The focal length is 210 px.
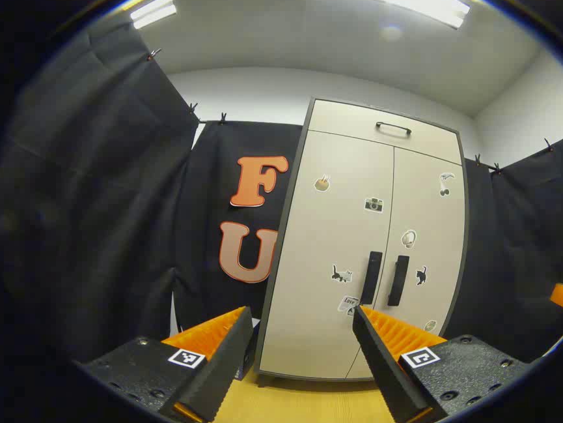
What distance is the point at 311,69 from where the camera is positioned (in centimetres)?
173.0

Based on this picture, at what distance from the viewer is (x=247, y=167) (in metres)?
1.114

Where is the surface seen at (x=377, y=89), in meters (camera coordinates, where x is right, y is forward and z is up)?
(0.949, 1.622, 1.427)

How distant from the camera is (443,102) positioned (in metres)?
1.507

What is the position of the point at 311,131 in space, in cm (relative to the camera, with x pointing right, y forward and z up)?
(8.5, 57.5, 26.9)

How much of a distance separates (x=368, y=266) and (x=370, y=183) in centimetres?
24.9

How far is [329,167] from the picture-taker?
541 mm

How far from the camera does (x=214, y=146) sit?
1.182m

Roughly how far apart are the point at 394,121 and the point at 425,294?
623 millimetres

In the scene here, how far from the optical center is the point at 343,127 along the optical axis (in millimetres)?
569

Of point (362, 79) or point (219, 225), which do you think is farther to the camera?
point (362, 79)

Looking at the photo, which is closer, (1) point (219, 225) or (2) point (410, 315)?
(2) point (410, 315)

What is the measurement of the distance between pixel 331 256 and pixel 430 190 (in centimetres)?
36.7

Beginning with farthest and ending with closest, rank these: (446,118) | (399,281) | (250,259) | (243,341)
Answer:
1. (446,118)
2. (250,259)
3. (399,281)
4. (243,341)

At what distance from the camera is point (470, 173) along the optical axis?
2.532 ft

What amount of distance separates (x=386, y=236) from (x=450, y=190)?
11.19 inches

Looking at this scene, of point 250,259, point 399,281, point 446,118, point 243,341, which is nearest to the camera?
point 243,341

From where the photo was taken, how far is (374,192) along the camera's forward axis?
1.681 feet

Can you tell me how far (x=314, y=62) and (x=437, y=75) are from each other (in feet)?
4.260

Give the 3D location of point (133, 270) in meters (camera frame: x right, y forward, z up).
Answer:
(-0.674, 0.723, -0.299)

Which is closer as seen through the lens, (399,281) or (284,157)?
(399,281)

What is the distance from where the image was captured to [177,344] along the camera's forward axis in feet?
0.258

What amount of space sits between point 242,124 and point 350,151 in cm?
90.9
